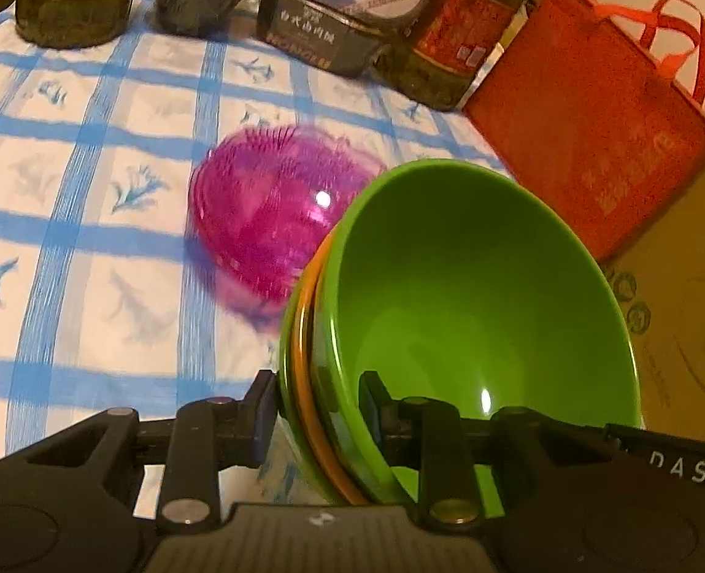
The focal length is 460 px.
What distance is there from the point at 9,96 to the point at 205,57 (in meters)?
0.24

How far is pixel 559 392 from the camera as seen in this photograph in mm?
192

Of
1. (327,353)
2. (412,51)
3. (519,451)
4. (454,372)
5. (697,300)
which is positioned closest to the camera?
(519,451)

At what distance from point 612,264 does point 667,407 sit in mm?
214

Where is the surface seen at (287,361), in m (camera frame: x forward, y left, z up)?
(0.132, 0.019, -0.022)

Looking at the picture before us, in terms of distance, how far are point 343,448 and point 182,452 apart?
0.05 meters

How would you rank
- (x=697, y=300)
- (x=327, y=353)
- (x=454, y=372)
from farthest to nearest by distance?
(x=697, y=300) → (x=454, y=372) → (x=327, y=353)

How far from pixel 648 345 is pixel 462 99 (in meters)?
0.49

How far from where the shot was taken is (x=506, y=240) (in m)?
0.20

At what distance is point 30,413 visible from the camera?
0.22 meters

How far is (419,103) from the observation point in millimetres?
645

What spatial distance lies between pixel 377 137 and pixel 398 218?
397 millimetres

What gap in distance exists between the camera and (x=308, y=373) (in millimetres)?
125

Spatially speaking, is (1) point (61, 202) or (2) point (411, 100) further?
(2) point (411, 100)

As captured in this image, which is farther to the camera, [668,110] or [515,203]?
[668,110]

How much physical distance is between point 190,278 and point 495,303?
22.3 centimetres

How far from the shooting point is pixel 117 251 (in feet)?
1.02

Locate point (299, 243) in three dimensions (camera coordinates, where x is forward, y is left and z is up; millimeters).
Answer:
(383, 45, 36)

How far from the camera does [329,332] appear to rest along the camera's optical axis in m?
0.12

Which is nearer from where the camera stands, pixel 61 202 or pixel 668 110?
pixel 61 202

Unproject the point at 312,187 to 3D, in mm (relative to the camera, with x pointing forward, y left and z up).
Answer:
(405, 36, 89)

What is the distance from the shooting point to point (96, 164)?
34.2 cm

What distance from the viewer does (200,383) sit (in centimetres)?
28.9
